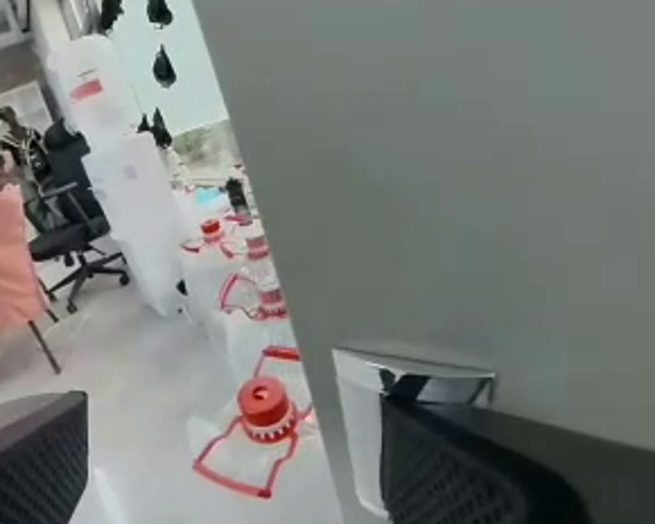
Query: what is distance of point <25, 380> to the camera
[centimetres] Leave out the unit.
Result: 114.6
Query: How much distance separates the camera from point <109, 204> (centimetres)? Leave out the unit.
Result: 125.2
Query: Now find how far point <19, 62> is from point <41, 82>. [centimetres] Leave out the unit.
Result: 38.9
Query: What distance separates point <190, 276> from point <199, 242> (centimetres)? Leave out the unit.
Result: 11.5
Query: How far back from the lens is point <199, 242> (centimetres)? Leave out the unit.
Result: 103.0
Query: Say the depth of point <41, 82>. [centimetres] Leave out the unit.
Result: 268.0
